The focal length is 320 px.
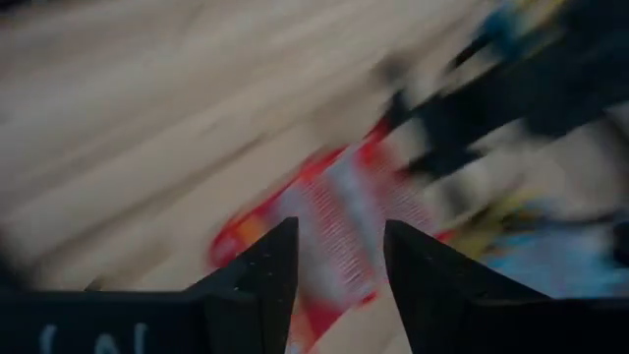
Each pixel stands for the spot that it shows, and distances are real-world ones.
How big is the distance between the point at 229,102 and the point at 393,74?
23.9cm

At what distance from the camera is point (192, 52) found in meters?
0.361

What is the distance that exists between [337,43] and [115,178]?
31.8cm

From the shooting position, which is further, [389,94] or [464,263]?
[389,94]

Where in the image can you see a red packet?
(339, 210)

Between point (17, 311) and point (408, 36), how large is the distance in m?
0.534

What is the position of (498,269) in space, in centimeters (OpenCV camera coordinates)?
(19.2, 9.5, 33.2)

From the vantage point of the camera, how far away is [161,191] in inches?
12.57

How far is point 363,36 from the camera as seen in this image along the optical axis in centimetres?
45.3

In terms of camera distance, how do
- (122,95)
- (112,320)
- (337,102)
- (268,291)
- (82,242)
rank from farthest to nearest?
(337,102) → (122,95) → (82,242) → (268,291) → (112,320)

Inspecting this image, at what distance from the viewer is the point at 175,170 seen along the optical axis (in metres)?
0.328

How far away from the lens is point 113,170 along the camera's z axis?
308 millimetres

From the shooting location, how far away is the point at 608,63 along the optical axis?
8.01 inches

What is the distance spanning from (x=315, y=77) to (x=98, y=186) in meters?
0.272

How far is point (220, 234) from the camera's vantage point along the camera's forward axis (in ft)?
1.083

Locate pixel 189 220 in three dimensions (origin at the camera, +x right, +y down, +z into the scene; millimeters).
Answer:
(-129, 42, 323)

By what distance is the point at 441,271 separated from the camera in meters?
0.068

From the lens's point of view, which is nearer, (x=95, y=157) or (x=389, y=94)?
(x=95, y=157)
